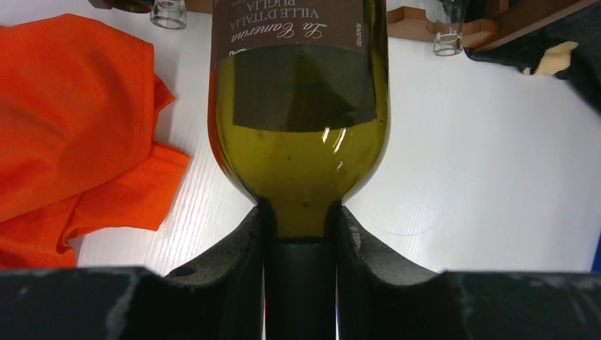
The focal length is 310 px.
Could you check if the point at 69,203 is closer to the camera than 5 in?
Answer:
No.
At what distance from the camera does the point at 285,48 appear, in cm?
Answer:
9.9 cm.
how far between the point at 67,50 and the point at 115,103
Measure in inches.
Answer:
1.9 in.
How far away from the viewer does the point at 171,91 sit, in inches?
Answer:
11.9 in.
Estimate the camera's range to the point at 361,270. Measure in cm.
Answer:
7.2 cm.
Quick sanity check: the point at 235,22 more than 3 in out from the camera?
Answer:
Yes.
